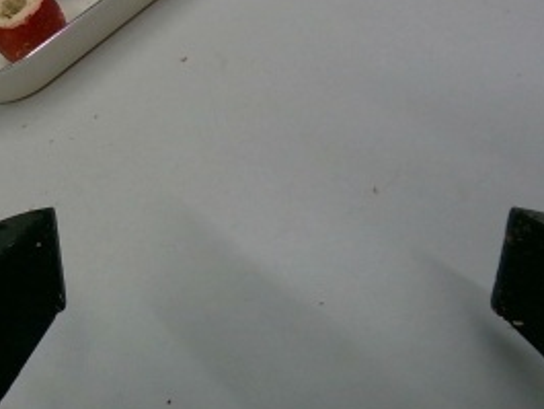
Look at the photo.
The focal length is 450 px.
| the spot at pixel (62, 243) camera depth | 13.2 centimetres |
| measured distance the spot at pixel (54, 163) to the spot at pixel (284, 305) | 9.5 centimetres |
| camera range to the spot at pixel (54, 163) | 14.9 centimetres |
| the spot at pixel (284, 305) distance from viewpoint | 11.5 centimetres |
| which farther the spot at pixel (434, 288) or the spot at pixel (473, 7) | the spot at pixel (473, 7) |
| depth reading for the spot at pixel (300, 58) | 16.1 centimetres |
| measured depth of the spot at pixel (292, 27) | 17.0 centimetres |
